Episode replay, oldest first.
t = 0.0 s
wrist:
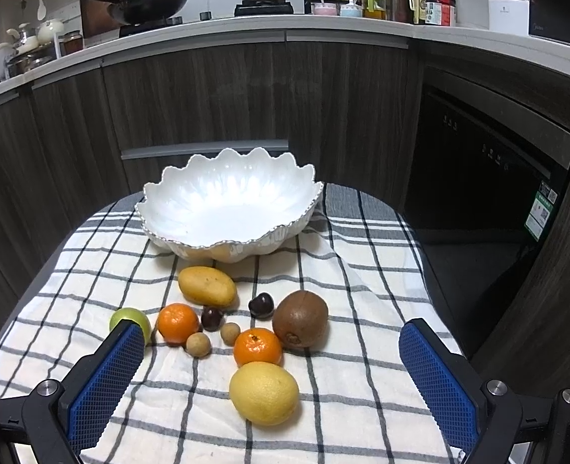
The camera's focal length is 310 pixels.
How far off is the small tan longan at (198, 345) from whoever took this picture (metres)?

0.29

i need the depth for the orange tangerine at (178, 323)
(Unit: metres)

0.30

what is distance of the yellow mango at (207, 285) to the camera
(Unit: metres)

0.35

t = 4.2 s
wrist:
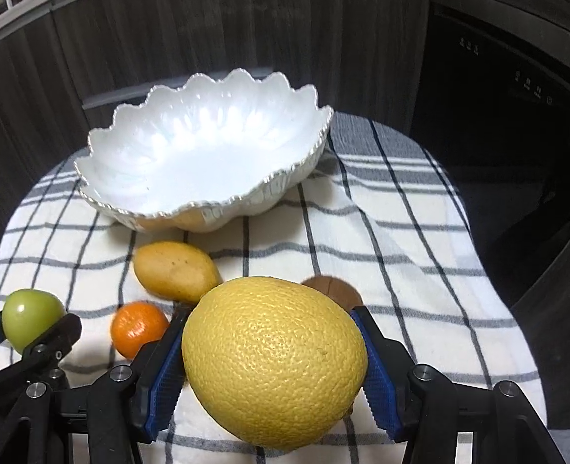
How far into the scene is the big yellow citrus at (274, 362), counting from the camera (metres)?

0.07

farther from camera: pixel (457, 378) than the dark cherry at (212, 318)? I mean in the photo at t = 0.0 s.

no

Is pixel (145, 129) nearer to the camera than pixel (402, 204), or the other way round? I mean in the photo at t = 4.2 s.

pixel (402, 204)

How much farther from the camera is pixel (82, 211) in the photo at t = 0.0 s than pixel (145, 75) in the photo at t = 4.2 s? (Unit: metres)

0.39

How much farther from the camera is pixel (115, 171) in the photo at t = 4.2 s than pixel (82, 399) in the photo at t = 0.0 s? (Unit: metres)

0.26

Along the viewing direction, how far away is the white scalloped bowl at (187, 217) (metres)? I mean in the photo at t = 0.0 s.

0.50

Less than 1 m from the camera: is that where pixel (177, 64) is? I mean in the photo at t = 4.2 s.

yes

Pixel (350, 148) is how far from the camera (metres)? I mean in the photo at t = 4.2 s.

0.38

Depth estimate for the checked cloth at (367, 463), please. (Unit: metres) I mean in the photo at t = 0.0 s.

0.20

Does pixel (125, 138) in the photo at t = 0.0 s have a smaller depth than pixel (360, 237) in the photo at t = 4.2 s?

no

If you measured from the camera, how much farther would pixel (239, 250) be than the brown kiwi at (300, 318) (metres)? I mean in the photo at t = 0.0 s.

0.08

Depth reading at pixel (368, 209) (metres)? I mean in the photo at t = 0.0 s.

0.52

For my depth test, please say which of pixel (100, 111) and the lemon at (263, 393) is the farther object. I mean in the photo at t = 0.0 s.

pixel (100, 111)

